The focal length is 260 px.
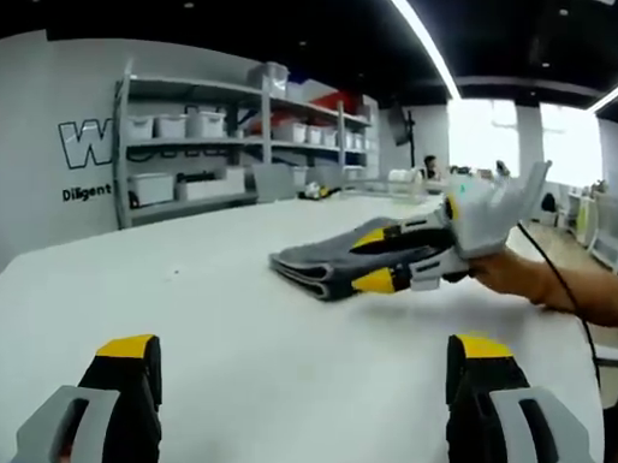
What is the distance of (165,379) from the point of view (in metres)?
0.166

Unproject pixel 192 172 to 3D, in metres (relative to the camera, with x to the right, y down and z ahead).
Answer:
(-1.310, -0.664, 2.625)

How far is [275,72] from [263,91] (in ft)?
1.396

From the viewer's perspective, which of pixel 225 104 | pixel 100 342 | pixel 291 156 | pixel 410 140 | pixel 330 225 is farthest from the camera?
pixel 291 156

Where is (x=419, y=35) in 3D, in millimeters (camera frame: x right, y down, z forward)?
(1338, -2328, 2166)

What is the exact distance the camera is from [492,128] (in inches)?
170.81

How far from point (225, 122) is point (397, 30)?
9.120ft

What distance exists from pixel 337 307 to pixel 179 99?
2932 mm

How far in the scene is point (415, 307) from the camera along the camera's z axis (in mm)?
283

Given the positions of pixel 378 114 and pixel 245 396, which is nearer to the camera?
pixel 245 396

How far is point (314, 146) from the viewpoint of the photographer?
324.4cm

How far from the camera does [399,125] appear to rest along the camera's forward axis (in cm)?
217.9

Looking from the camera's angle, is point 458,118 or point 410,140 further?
point 458,118

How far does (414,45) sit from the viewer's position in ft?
9.952

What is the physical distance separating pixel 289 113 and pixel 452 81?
3.044m

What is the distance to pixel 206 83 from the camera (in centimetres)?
198.0

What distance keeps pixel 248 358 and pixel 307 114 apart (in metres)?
3.875

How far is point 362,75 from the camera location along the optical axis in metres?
4.152

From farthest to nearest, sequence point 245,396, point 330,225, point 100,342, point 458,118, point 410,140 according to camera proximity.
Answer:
point 458,118 > point 410,140 > point 330,225 > point 100,342 > point 245,396

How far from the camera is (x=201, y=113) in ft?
6.492

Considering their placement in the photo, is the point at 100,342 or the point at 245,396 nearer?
the point at 245,396

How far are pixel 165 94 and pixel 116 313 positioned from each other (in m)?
2.623

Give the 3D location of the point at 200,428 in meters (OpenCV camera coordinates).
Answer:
(-0.073, 0.136, 0.124)
